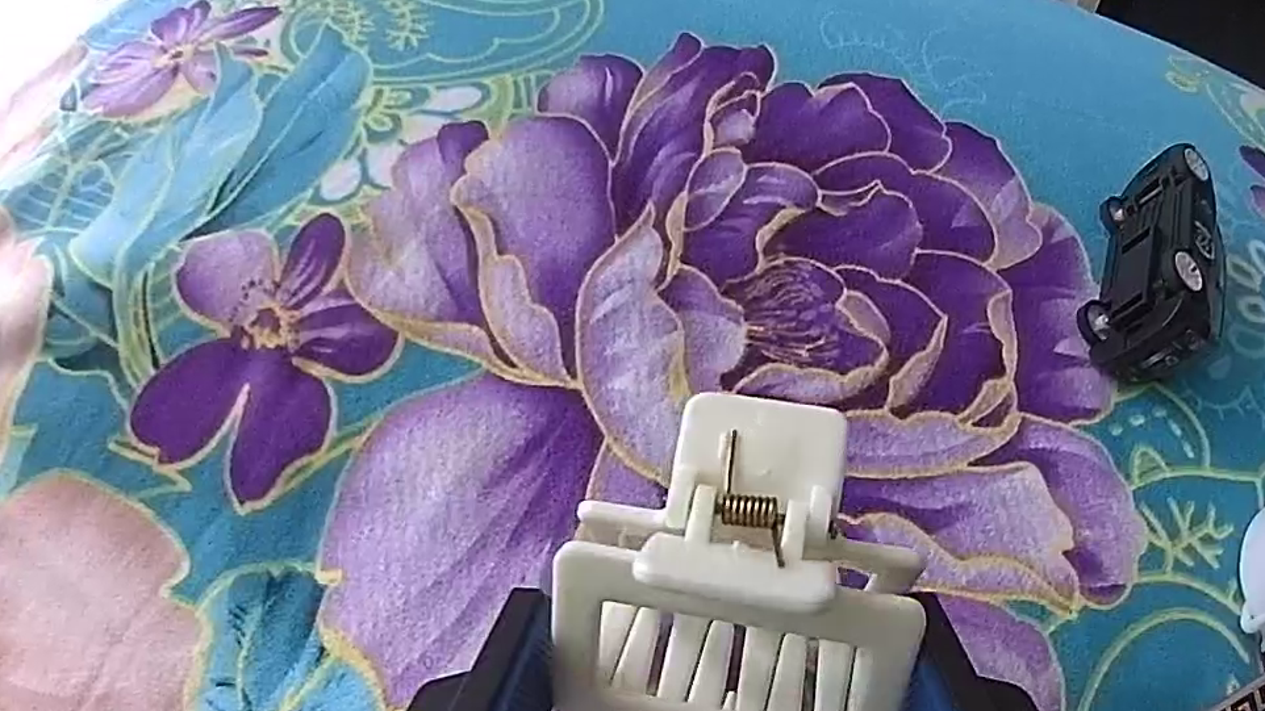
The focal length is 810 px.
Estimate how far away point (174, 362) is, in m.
0.159
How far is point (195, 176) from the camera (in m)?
0.194
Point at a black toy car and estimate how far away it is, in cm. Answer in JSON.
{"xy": [1156, 314], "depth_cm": 16.4}
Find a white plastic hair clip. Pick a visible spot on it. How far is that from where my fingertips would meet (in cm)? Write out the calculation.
Where the fingertips would meet: pixel (713, 606), depth: about 13.1 cm
White plastic hair clip: pixel (710, 628), depth: about 10.9 cm
Forward = object depth - fingertip depth = 10.9 - 13.1 = -2.2 cm
Right of the fingertips: about 0.0 cm
Down from the fingertips: about -0.3 cm
Total distance = sqrt(forward^2 + right^2 + down^2) = sqrt((-2.2)^2 + 0.0^2 + (-0.3)^2) = 2.2 cm
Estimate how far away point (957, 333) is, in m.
0.185
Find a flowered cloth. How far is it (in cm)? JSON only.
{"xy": [374, 243], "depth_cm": 18.3}
